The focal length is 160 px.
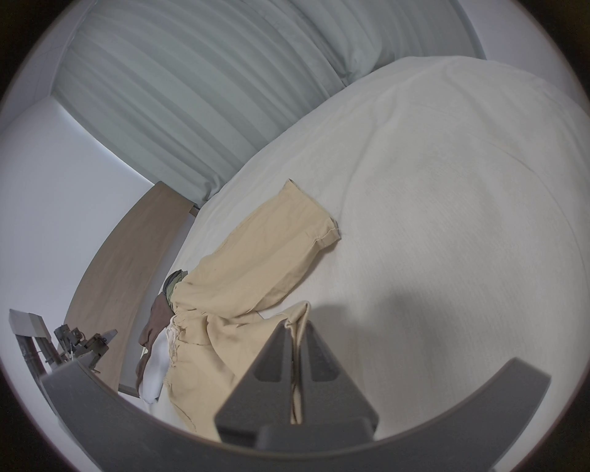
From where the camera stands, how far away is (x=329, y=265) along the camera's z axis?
15.9 cm

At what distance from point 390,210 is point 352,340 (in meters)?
0.123

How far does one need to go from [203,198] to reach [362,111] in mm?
1300

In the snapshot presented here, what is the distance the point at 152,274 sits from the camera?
79.6cm

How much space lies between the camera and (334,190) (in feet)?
0.729

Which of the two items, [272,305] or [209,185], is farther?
[209,185]

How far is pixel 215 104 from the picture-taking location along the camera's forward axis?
778mm

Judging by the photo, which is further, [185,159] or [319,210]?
[185,159]

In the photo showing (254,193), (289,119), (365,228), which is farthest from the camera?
(289,119)

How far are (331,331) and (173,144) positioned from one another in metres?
1.450

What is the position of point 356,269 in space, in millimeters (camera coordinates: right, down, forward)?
(57, 29, 138)

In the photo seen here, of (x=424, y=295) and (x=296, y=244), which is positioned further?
(x=296, y=244)

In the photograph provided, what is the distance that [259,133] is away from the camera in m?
0.943

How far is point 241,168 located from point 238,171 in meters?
0.044

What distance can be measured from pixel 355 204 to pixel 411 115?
22.7cm

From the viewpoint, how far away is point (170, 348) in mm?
266

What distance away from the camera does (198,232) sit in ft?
2.553

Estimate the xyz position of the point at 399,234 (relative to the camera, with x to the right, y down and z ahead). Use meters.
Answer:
(0.093, -0.002, 0.125)

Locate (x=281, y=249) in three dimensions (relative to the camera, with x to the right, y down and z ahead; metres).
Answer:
(-0.015, 0.014, 0.181)

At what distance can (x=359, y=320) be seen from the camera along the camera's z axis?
0.112 meters

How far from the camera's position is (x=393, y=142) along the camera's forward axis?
19.4 cm

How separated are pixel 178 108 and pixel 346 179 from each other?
49.41 inches

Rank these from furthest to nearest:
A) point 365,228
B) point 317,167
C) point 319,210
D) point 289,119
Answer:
point 289,119
point 317,167
point 319,210
point 365,228
